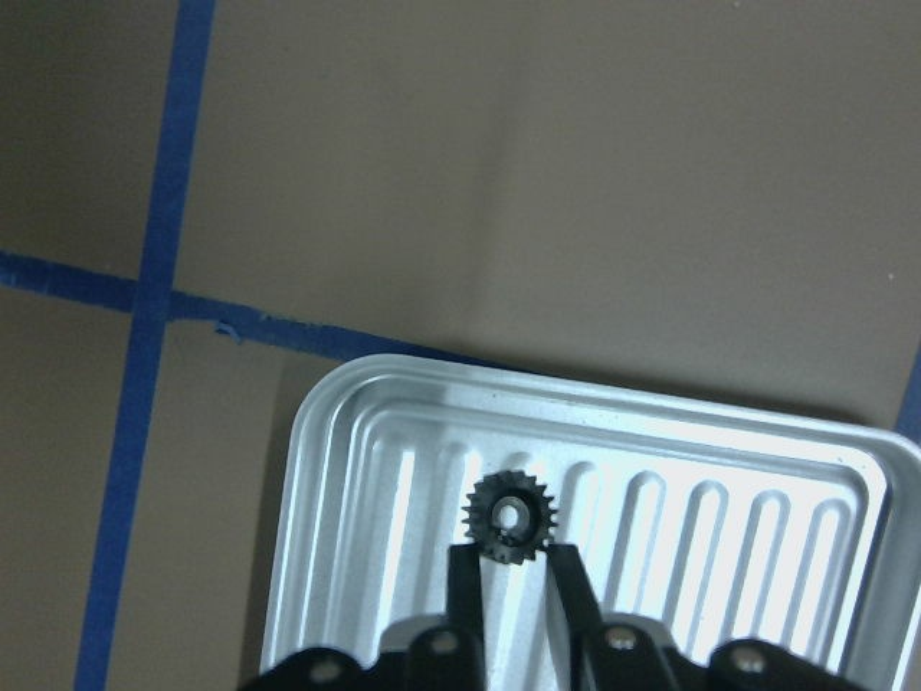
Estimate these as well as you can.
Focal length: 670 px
Q: Determine whether the small black toothed bearing gear located at (510, 514) or the ribbed metal tray located at (721, 521) is closer to the camera.
A: the small black toothed bearing gear
